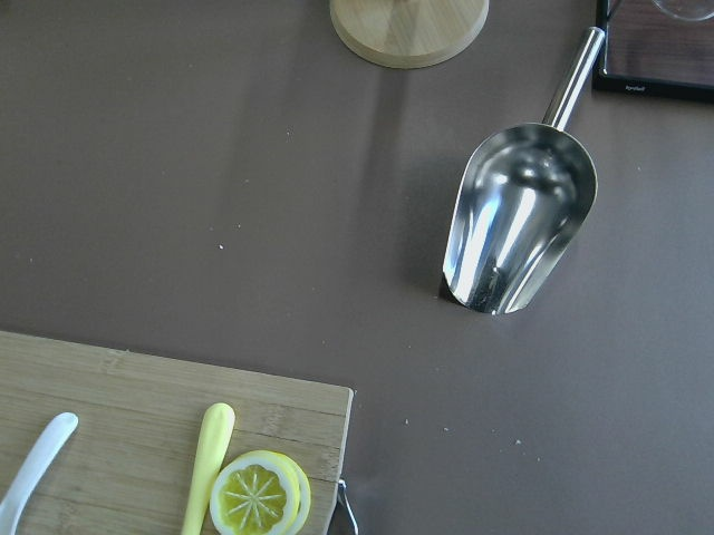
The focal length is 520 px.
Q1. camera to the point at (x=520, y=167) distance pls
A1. 40.8 cm

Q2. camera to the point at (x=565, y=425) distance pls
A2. 37.7 cm

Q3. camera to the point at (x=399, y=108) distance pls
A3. 46.6 cm

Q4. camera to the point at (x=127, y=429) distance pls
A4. 37.9 cm

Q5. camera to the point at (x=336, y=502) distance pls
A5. 35.9 cm

